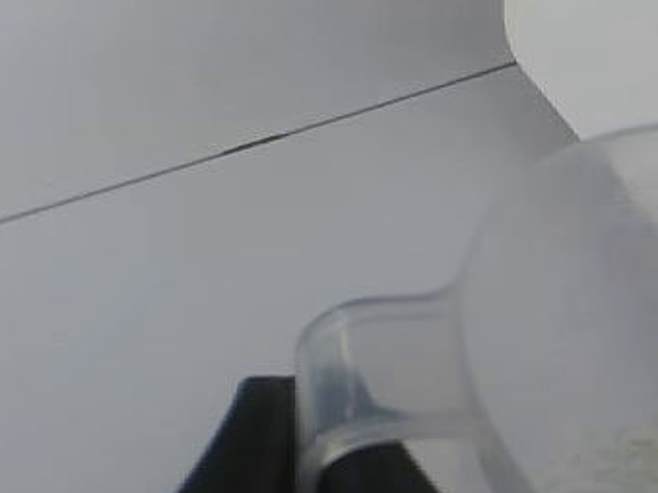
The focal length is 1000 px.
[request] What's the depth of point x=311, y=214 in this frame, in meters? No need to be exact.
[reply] around 0.62 m
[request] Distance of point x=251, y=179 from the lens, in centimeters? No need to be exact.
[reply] around 65 cm
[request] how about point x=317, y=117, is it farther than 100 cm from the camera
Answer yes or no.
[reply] no
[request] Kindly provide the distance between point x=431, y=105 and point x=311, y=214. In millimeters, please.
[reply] around 115 mm
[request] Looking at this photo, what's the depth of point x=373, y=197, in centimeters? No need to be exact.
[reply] around 62 cm
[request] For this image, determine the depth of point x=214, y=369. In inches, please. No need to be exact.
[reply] around 22 in
